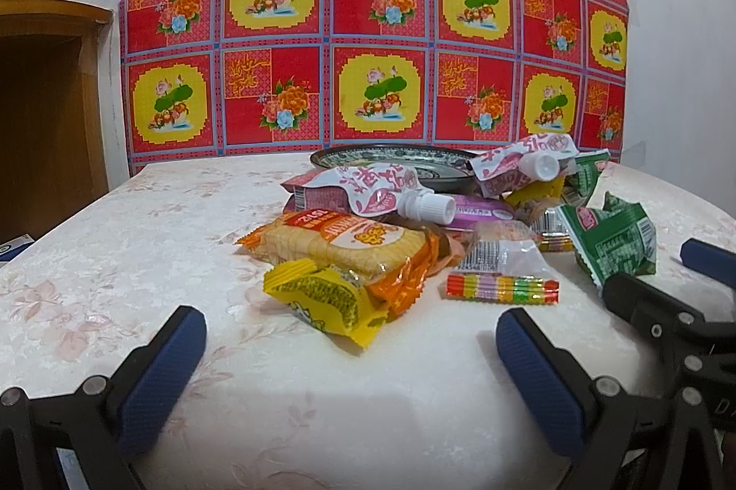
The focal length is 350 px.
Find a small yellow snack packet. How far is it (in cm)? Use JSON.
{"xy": [330, 298], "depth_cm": 11.5}
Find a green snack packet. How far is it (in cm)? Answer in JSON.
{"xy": [613, 239], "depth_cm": 13.5}
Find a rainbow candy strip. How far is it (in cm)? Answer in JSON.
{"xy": [521, 290], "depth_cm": 13.2}
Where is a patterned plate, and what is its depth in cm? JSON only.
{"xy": [444, 164], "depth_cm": 36.8}
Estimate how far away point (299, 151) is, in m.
0.476
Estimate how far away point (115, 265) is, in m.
0.158
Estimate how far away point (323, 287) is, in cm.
11.6
